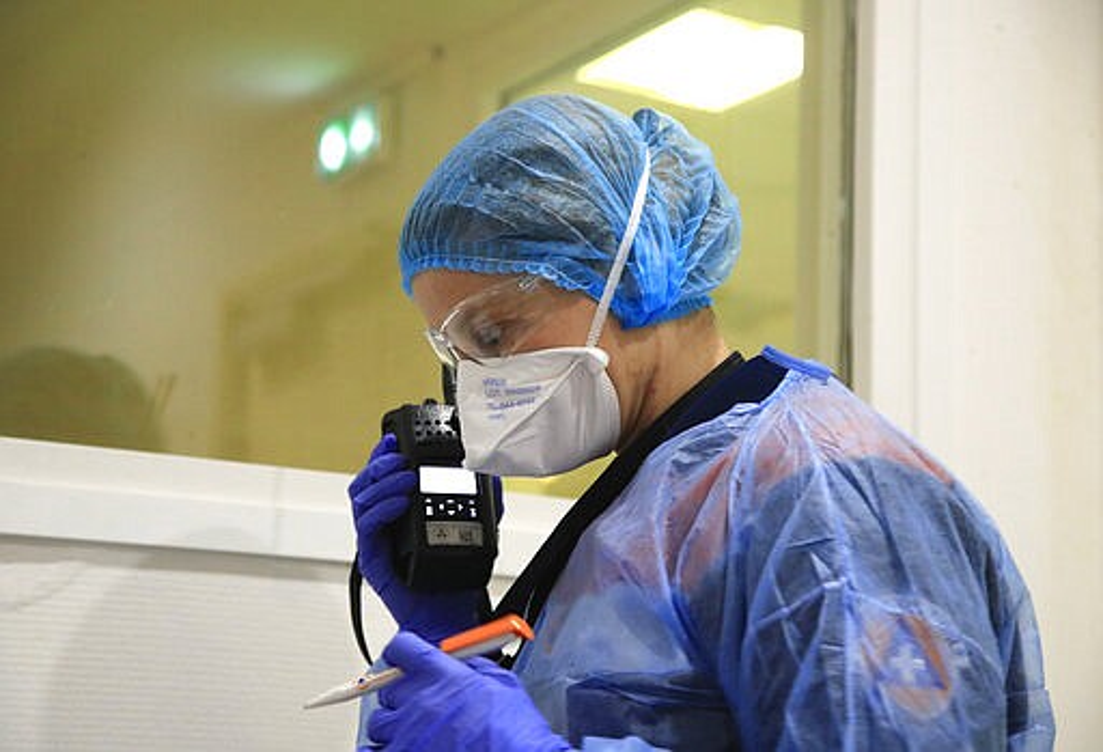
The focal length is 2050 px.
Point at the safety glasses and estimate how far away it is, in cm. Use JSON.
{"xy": [494, 319], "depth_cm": 141.2}
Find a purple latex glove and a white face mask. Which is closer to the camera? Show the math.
Purple latex glove: pixel (455, 705), depth ≈ 123.8 cm
White face mask: pixel (543, 395), depth ≈ 139.3 cm
Depths: 123.8 < 139.3
Closer: purple latex glove
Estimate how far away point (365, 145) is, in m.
1.970
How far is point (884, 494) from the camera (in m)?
1.244
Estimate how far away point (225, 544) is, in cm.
174.0
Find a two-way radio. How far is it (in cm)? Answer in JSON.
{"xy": [442, 503], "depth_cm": 156.5}
